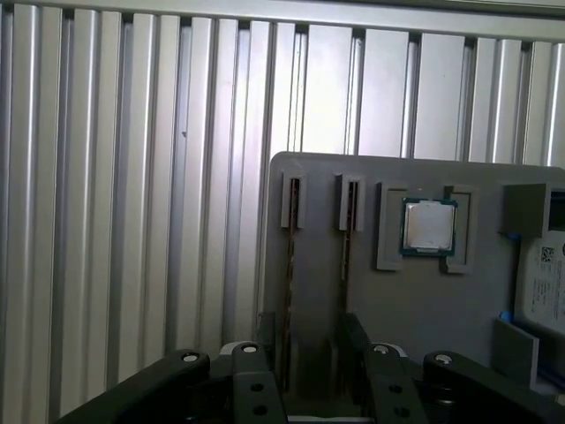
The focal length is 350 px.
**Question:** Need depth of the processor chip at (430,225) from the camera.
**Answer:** 22.5cm

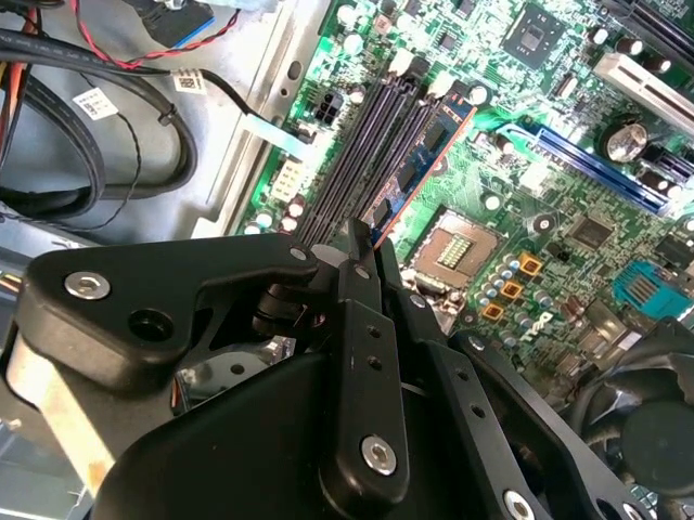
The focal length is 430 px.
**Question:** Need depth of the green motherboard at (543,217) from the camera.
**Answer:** 24.5cm

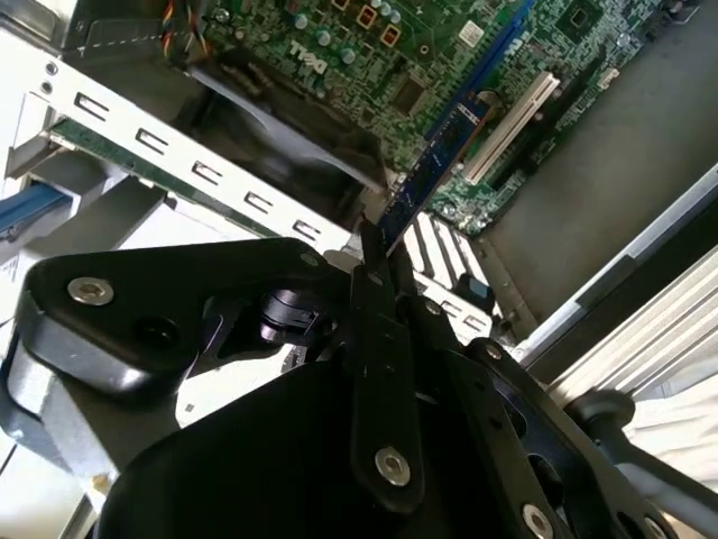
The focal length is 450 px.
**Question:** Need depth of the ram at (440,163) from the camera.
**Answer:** 14.7cm

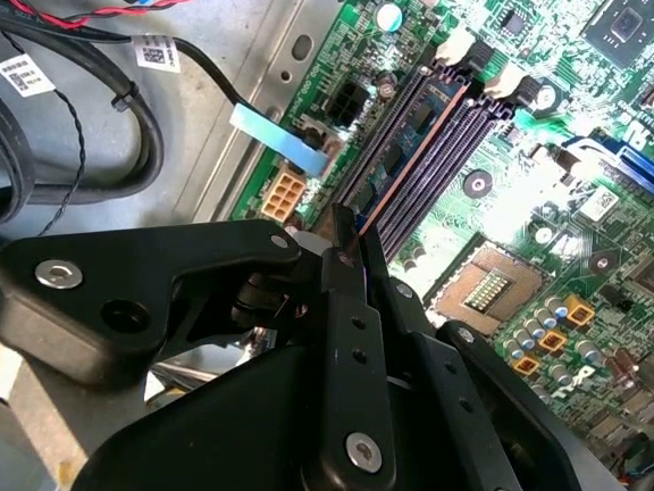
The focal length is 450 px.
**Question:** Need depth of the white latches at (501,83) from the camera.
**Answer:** 14.4cm

